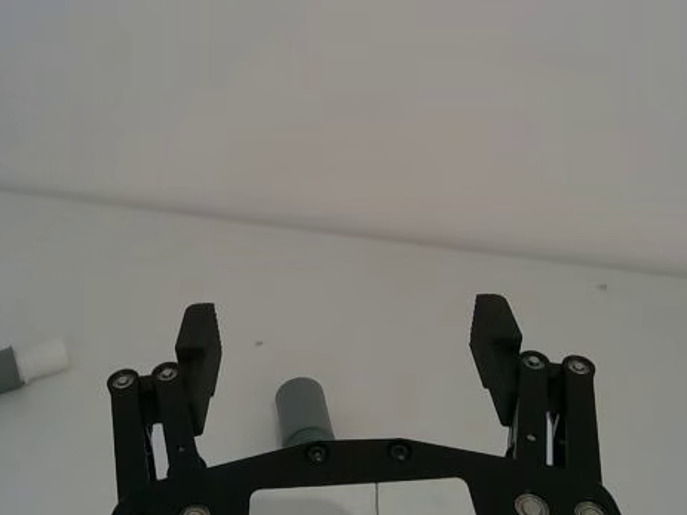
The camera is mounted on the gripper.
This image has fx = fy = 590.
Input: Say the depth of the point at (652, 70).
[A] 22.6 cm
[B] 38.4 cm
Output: B
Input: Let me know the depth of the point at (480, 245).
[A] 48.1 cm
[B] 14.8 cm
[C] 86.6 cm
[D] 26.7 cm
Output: A
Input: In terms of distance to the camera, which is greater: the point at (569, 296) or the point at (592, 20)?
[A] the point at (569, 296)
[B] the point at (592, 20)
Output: A
